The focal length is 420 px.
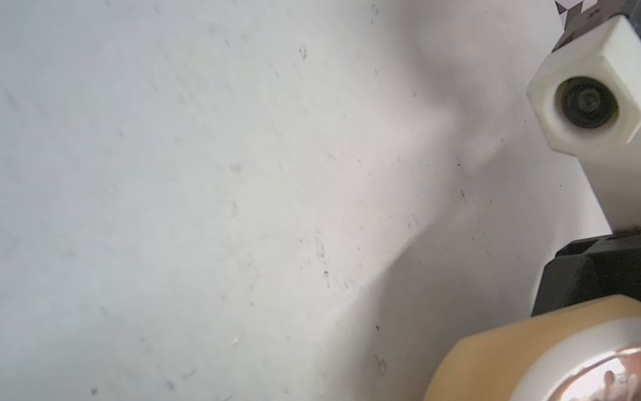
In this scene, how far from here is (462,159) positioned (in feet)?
0.639

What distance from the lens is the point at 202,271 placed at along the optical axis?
3.75 inches

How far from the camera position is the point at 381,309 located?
130 millimetres

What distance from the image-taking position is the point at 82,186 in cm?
8.5

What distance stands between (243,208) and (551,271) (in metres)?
0.129

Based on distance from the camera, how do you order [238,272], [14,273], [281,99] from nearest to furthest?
1. [14,273]
2. [238,272]
3. [281,99]

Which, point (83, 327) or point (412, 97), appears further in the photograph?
point (412, 97)

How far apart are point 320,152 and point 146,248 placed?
5.8 cm

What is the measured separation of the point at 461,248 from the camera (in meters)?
0.173

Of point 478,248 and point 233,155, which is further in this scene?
point 478,248

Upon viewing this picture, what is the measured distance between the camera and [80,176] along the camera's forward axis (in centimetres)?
8.6

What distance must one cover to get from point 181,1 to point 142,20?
0.50 inches

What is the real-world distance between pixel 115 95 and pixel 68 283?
3.6 cm

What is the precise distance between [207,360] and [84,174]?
0.131 ft

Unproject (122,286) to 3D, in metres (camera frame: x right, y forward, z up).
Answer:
(-0.035, 0.084, -0.015)

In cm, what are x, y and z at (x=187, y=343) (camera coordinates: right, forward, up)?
(-2.6, 8.8, -2.7)

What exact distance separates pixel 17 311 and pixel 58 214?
0.016m

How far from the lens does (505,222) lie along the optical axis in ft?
0.688

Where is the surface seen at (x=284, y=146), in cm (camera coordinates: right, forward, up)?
(-0.8, 12.2, 1.3)

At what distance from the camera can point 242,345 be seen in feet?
0.314

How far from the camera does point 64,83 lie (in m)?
0.089

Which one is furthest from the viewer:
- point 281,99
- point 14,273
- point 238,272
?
point 281,99
